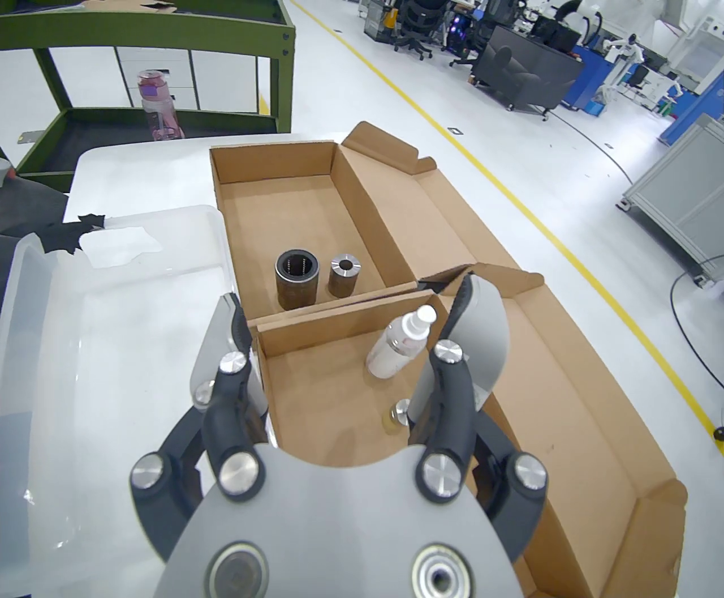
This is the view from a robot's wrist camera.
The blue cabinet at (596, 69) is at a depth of 318.2cm.
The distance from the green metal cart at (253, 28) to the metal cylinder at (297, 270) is 48.6cm.
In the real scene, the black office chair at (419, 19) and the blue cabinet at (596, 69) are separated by 245.9cm, point to point.
